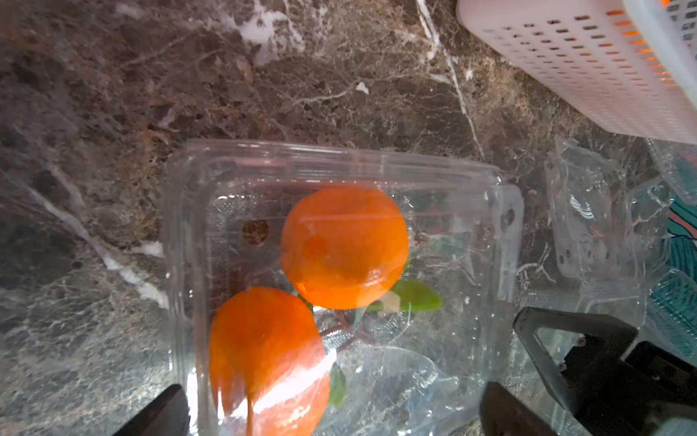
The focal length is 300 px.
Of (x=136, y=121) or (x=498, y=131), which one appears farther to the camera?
(x=498, y=131)

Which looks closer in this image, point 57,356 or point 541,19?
point 57,356

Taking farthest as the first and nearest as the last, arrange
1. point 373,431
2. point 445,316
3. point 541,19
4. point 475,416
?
point 475,416, point 445,316, point 373,431, point 541,19

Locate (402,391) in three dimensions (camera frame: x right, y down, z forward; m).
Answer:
(0.042, 0.129, 0.237)

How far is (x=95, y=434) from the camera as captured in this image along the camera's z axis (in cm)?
12.8

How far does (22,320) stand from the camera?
11.1cm

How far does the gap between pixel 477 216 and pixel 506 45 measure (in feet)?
0.39

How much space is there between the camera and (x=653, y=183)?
0.44 m

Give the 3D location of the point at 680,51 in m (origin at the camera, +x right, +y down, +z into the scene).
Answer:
(0.157, -0.074, 0.155)

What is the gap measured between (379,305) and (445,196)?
94mm

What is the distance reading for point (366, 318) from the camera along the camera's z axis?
209 mm

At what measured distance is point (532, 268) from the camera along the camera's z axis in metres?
0.33

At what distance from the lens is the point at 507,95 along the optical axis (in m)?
0.27

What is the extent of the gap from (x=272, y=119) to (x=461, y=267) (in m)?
0.19

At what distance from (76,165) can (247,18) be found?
0.322 feet

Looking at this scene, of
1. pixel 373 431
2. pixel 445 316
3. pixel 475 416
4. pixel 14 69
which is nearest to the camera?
pixel 14 69

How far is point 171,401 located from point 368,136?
161 mm

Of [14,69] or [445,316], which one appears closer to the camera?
[14,69]

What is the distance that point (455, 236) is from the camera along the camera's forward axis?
0.25m

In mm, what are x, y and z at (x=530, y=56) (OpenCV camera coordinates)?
(132, -109, 231)

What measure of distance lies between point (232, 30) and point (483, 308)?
0.918 feet

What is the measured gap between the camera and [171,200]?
13.6 centimetres

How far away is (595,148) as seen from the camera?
37.4cm
